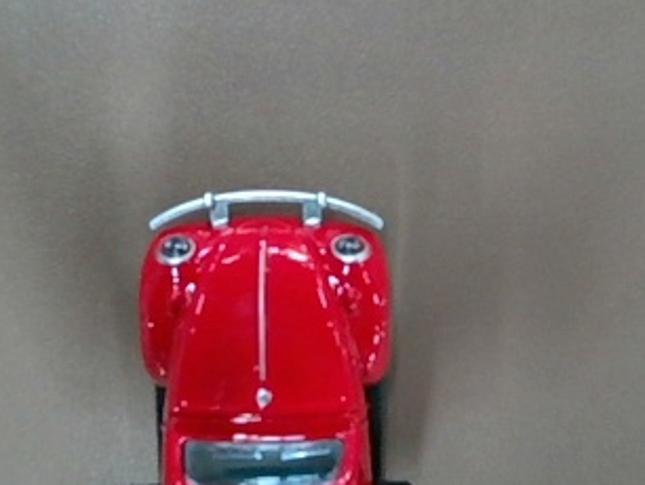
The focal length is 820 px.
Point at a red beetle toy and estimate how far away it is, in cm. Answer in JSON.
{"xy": [264, 306], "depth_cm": 13.7}
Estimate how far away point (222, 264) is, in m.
0.139
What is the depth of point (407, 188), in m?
0.163
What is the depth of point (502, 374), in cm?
16.9
